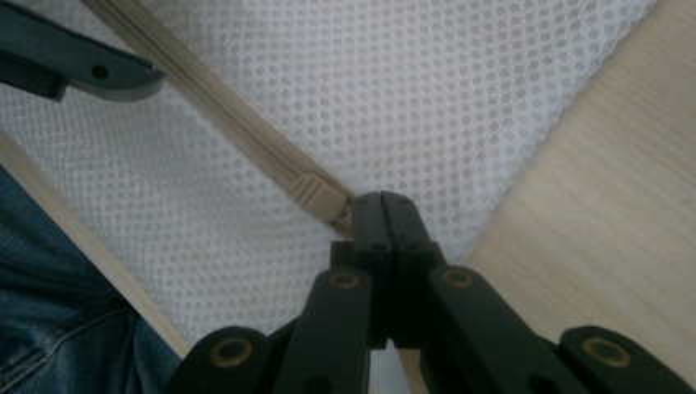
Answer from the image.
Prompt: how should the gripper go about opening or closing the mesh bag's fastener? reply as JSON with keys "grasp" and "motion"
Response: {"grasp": "pinch the pull tab firmly between the fingertips", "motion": "pull gently along the line of the track while keeping the fabric taut"}

Prompt: Point <187, 337> vs point <627, 352>: is the first one nearer the camera? (Y/N)
Response: N

Prompt: What's the depth to the beige zipper slider at pixel <317, 192>, in m? Roughly is fine.
Response: 0.11

Prompt: So how far away from us is point <89, 176> in this picture, in m? Roughly is fine.
Response: 0.13

Prompt: depth of point <673, 112>
Report lengths in m. Roughly is fine.
Response: 0.10

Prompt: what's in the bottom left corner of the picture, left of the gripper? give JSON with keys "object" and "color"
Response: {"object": "denim fabric, looks like jeans", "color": "dark blue"}

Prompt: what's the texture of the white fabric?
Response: mesh with small holes

